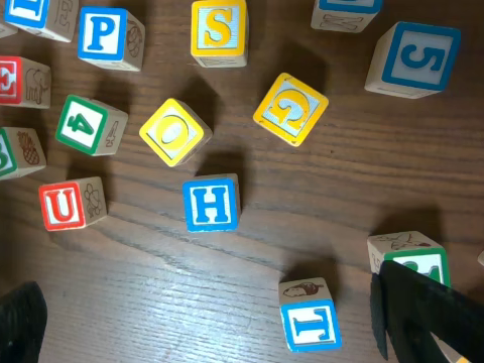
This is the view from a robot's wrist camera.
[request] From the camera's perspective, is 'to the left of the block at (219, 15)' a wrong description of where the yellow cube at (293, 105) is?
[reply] Yes
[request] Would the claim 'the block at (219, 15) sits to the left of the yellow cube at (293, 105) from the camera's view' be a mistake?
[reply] No
